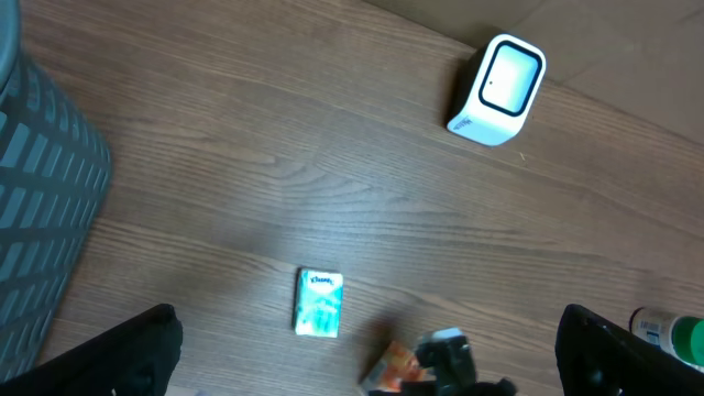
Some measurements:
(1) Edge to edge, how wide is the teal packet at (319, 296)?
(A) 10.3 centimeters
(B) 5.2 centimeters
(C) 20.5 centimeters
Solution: (B)
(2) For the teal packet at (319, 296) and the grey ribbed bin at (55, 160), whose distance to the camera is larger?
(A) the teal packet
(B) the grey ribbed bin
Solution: (A)
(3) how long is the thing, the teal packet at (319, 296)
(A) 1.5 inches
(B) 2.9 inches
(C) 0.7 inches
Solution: (B)
